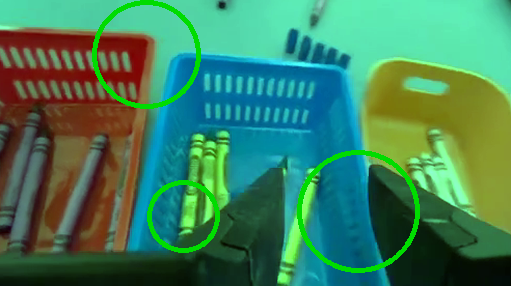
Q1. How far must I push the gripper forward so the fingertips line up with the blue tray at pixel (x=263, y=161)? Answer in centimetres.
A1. 12.0 cm

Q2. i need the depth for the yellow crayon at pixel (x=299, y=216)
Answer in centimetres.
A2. 21.2 cm

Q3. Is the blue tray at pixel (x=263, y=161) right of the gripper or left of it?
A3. left

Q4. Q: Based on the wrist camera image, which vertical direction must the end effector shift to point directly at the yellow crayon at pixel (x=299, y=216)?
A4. down

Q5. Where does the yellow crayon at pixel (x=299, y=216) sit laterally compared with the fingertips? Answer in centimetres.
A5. 0.7 cm to the left

